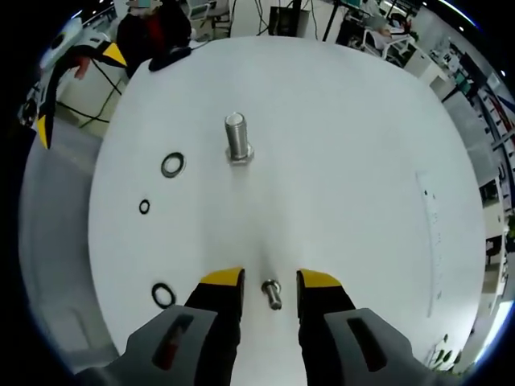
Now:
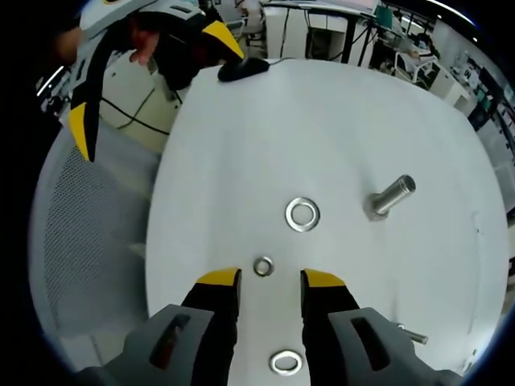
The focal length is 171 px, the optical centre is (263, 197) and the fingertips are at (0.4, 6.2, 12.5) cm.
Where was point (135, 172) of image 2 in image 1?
[84, 156]
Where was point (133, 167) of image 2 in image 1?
[83, 153]
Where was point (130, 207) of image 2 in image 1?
[80, 182]
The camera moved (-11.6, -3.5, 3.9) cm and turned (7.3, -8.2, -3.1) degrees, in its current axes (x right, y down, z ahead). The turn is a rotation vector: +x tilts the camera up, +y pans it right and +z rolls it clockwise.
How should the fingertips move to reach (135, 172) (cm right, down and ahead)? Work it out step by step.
Match in image 1: (84, 156)
Lens distortion: too large to triangulate
Estimated depth ≈ 18.4 cm
Right of the camera ≈ -17.4 cm
Down from the camera ≈ -3.3 cm
From the fingertips = (right, down, depth) − fingertips = (-17.4, -3.3, 18.4) − (0.4, 6.2, 12.5) = (-17.8, -9.5, 5.9) cm
Is that point where the fingertips would close? no
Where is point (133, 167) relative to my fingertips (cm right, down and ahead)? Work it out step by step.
Match in image 1: (83, 153)
Lens distortion: too large to triangulate
Estimated depth ≈ 18.2 cm
Right of the camera ≈ -17.7 cm
Down from the camera ≈ -4.0 cm
From the fingertips = (right, down, depth) − fingertips = (-17.7, -4.0, 18.2) − (0.4, 6.2, 12.5) = (-18.1, -10.2, 5.7) cm
Is that point where the fingertips would close? no
